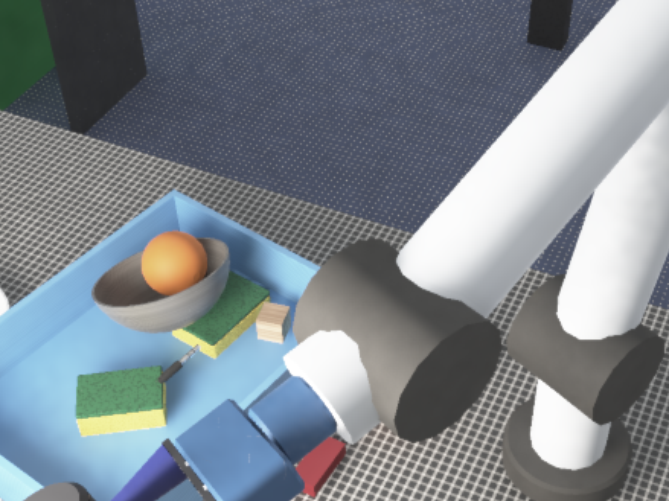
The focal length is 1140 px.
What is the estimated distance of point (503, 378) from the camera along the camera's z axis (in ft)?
4.134

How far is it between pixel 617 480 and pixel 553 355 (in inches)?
7.25

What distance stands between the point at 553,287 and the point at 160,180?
66.5cm

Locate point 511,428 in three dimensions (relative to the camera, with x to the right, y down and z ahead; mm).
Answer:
(183, 184, 1164)

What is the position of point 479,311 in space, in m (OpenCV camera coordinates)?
(0.099, 0.042, 0.775)

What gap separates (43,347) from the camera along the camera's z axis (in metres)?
1.311

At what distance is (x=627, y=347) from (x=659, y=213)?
13.1 centimetres

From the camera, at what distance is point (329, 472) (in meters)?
1.166

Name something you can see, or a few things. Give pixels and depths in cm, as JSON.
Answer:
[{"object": "sponge", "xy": [226, 317], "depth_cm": 130.0}, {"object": "block", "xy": [320, 465], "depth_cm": 115.8}]

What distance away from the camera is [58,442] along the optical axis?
3.971 feet

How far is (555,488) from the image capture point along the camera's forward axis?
3.640ft

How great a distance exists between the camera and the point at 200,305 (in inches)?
48.34

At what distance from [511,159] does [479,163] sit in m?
0.029

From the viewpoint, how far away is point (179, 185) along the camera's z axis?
152.6 cm

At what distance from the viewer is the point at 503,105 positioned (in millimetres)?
2899
